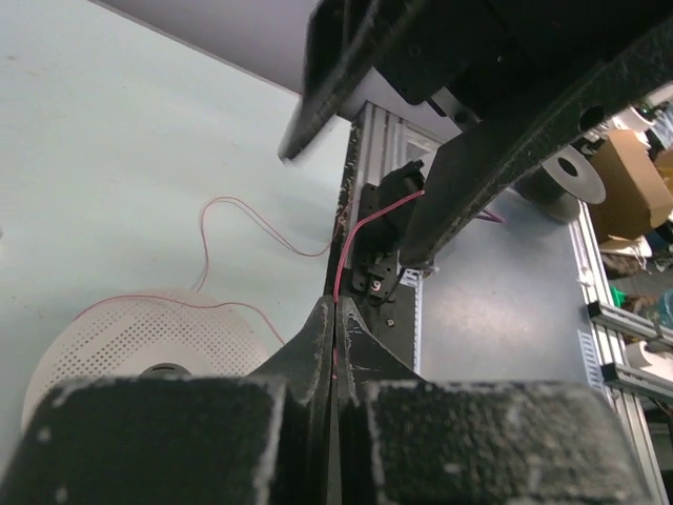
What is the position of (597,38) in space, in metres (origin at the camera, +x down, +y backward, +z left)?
(-0.070, -0.132, -0.084)

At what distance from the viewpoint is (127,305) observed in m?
0.375

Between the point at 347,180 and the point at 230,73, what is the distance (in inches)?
10.35

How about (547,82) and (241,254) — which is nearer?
(547,82)

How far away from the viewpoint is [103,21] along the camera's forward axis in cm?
61.0

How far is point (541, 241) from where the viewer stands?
2.695 feet

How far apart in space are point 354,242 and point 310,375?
525 millimetres

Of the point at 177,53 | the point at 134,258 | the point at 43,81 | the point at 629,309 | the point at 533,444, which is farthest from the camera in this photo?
the point at 629,309

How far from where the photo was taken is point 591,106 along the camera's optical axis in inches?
5.26

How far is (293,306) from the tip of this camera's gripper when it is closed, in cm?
38.1

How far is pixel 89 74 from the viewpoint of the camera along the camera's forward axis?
1.825ft

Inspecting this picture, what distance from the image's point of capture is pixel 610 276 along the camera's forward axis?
3.806 ft

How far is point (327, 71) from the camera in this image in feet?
0.491

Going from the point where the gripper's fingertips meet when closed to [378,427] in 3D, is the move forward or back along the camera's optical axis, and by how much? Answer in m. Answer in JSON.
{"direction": "back", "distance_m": 0.114}

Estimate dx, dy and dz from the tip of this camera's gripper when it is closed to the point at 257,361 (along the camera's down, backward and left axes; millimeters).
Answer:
(85, -251, 79)

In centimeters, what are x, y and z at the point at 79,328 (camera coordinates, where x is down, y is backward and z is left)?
(6.3, -35.0, 22.4)

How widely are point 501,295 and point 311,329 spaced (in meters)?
0.651

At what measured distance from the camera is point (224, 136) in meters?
0.606

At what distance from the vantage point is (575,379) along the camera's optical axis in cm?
67.8

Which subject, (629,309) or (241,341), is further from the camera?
(629,309)

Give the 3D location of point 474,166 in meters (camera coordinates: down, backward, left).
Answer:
(-0.032, -0.146, -0.048)

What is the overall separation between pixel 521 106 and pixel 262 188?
480 millimetres

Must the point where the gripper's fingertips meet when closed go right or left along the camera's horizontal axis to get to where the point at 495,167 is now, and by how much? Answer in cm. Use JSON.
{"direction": "right", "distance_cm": 5.4}

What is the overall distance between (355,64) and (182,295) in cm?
32.9

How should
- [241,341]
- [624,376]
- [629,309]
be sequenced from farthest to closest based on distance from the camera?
[629,309] > [624,376] > [241,341]

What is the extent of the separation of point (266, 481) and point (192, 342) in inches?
14.96

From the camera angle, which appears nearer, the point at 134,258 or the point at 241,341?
the point at 241,341
